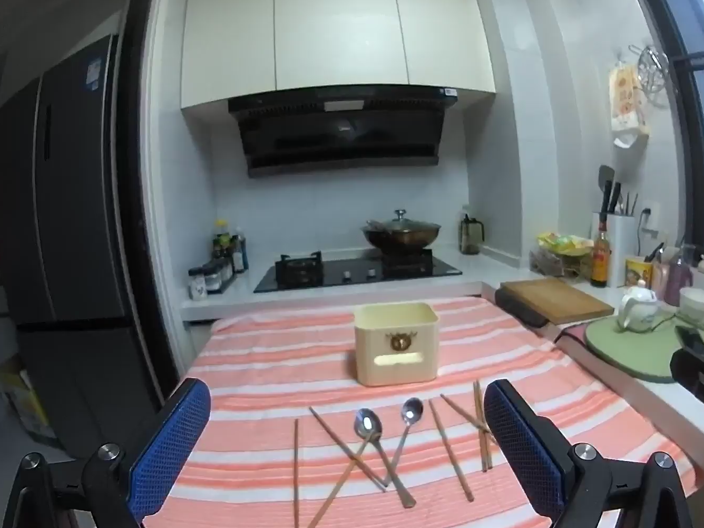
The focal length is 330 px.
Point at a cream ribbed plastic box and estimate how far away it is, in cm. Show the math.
Position in the image: (397, 338)
Edges: (355, 345), (438, 342)
Size in the image = sqrt((438 - 355)^2 + (345 - 342)^2) = 83 px
Actual size: about 15.6 cm
Distance = focal length * actual size / size in the image = 330 * 15.6 / 83 = 62.0 cm
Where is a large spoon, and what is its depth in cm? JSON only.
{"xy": [368, 423], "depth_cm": 48.3}
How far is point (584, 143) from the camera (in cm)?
86.4
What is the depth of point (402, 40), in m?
0.993
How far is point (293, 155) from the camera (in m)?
1.341
